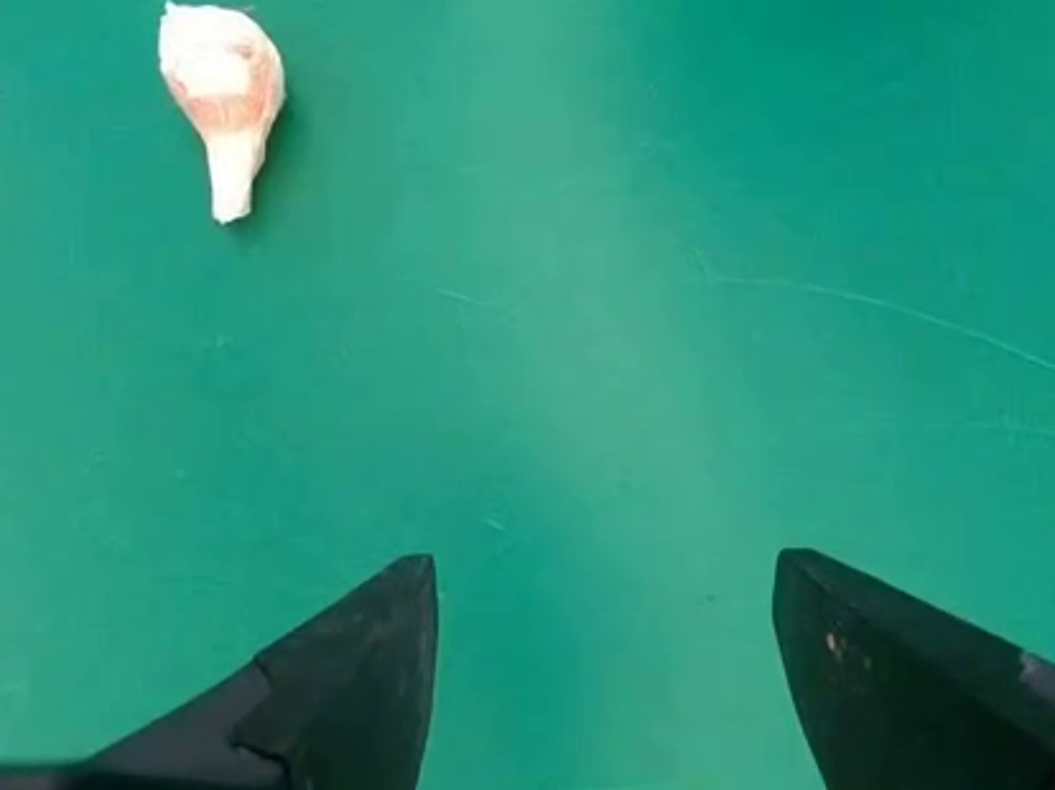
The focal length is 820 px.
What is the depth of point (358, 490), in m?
0.293
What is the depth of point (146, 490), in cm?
29.2
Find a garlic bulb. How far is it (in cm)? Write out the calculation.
Location: (220, 54)
Edge pixels: (188, 116), (284, 82)
Apparent size = sqrt((284 - 188)^2 + (116 - 82)^2) = 102 px
Physical size: about 3.5 cm
Distance = focal length * physical size / apparent size = 820 * 3.5 / 102 = 28.1 cm
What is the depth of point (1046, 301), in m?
0.302
